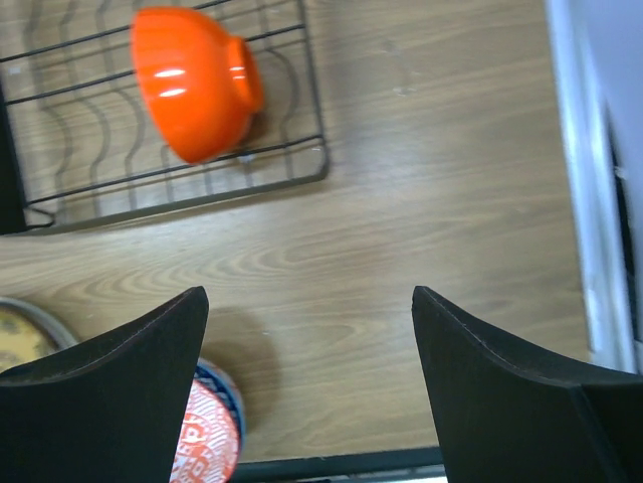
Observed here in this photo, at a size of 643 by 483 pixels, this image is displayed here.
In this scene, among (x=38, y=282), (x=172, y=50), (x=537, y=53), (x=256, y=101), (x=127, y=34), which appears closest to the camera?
(x=172, y=50)

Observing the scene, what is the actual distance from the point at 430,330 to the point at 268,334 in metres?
0.262

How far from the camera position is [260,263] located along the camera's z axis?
0.362 m

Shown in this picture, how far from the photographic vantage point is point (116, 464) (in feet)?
0.278

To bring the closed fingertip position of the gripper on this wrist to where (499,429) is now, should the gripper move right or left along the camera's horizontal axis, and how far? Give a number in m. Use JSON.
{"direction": "right", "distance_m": 0.040}

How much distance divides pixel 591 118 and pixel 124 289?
1.533 feet

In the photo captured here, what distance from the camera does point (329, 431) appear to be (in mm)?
365

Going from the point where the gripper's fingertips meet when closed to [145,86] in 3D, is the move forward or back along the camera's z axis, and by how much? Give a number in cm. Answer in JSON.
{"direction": "forward", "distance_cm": 9.6}

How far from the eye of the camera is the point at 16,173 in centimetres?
35.8

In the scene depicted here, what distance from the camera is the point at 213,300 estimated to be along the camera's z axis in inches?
14.54

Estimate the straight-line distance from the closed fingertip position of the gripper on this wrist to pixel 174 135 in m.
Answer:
0.174

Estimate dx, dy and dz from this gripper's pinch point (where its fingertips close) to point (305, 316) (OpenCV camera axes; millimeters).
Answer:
(-11, 47, 211)

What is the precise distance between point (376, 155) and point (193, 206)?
17.3cm

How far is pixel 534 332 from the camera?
339 mm

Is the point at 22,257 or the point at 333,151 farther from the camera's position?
the point at 22,257

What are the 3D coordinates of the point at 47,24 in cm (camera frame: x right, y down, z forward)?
(-26.0, -20.5, 36.6)

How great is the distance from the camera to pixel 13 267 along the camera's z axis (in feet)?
1.279

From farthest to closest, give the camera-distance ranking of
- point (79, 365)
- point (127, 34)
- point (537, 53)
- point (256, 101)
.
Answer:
point (127, 34)
point (537, 53)
point (256, 101)
point (79, 365)

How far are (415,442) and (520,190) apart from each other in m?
0.242

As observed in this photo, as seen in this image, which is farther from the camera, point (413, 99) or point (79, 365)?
point (413, 99)

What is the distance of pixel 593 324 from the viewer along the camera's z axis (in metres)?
0.341

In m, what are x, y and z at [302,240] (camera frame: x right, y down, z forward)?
(-0.019, -0.002, 0.356)

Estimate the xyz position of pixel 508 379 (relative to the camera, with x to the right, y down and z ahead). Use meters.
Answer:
(0.034, 0.025, 0.071)

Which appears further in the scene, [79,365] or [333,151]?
[333,151]

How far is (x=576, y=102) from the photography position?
33.9 centimetres

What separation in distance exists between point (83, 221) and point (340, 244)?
24.8 centimetres

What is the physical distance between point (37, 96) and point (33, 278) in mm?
174
